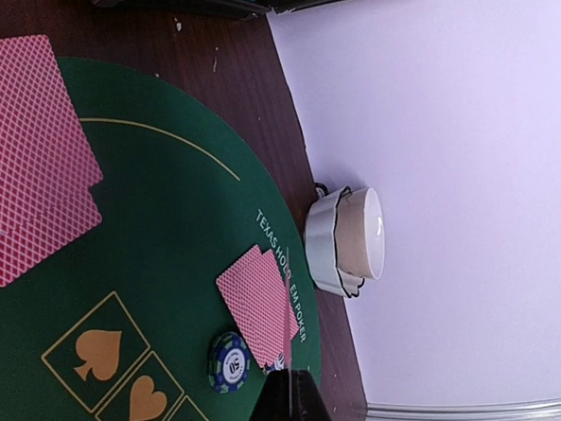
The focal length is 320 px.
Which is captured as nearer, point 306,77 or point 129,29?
point 129,29

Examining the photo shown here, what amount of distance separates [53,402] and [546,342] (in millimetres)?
676

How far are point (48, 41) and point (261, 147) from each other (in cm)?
21.7

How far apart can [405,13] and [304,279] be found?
0.341 meters

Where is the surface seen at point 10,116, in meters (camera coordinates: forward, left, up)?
(0.102, 0.118, 0.041)

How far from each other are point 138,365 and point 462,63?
0.429m

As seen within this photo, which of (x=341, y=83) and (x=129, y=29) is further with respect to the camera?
(x=341, y=83)

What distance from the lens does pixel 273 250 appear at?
1.006 feet

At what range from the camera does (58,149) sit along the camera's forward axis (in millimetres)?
124

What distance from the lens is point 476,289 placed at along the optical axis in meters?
0.428

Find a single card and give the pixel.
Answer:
(288, 320)

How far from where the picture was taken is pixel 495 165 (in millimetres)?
347

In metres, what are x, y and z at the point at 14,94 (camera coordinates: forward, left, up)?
(0.104, 0.120, 0.053)

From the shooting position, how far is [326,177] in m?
0.447

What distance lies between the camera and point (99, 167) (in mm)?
152

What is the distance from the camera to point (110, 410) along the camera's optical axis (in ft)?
0.437

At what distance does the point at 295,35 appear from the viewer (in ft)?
1.237

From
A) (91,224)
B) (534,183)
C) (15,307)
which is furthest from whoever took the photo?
(534,183)
